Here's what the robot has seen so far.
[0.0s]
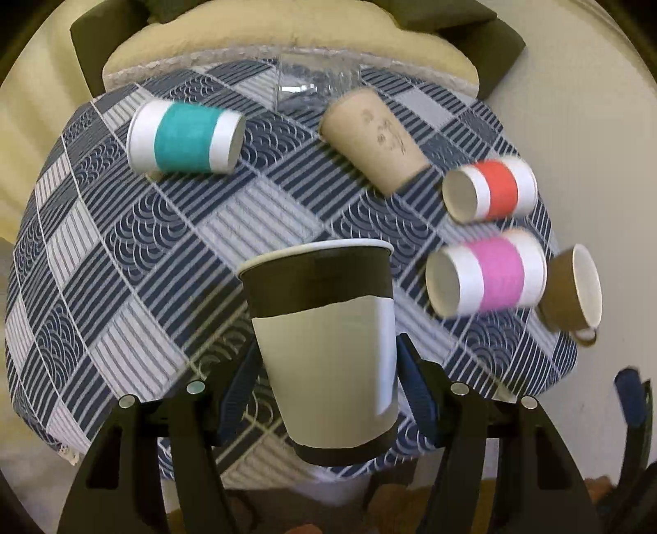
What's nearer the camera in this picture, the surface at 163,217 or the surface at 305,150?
the surface at 163,217
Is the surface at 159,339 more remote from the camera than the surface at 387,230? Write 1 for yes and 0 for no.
0
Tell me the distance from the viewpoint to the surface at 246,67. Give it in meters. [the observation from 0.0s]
0.257 meters
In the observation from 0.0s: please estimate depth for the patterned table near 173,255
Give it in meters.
0.176 meters
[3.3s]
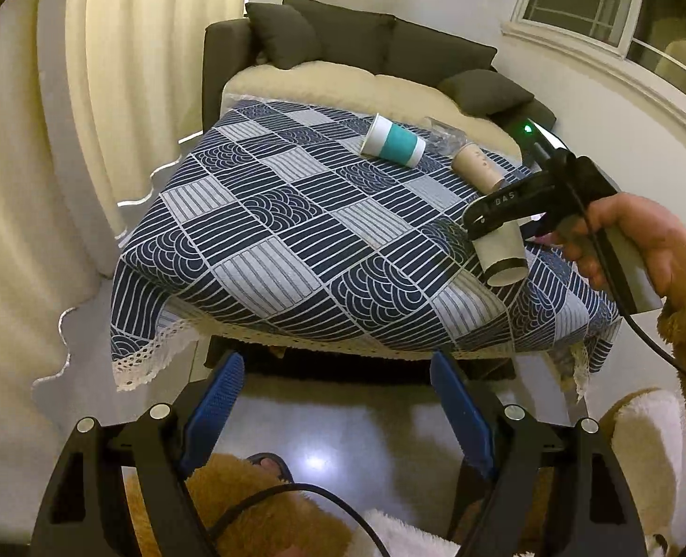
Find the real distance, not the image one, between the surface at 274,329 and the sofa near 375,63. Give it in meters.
1.373 meters
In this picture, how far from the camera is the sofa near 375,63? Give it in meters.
1.106 meters
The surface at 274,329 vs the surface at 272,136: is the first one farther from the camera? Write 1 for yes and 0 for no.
0
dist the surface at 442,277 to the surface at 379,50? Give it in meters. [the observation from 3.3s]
1.335 meters
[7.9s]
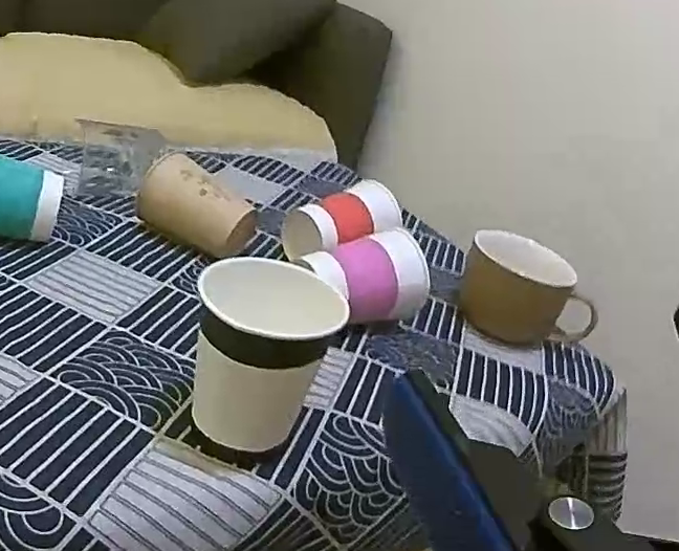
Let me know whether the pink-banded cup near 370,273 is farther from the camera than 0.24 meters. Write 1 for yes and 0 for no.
1
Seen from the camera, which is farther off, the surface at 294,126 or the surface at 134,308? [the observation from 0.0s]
the surface at 294,126
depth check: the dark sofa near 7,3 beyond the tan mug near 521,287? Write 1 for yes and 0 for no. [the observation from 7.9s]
1
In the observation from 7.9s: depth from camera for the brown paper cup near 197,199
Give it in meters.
0.511 meters
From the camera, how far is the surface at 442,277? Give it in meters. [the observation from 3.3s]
0.305 meters
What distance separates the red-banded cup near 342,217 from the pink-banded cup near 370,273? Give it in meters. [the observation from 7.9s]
0.099 meters
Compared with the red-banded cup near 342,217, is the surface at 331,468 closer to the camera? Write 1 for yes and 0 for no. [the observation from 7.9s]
1
